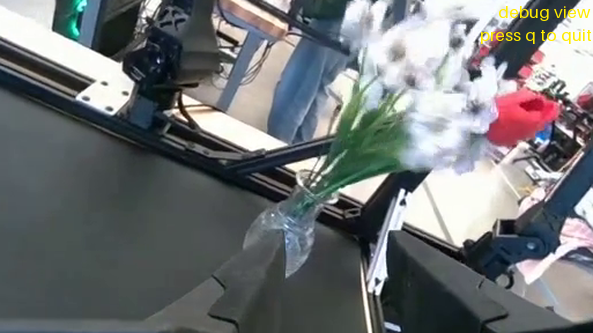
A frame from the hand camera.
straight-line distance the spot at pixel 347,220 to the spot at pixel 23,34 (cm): 55
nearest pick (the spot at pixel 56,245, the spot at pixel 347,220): spot at pixel 56,245
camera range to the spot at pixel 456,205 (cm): 309
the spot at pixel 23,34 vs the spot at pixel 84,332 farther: spot at pixel 23,34
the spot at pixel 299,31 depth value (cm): 155
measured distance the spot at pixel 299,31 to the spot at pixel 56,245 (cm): 138
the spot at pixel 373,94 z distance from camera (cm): 27
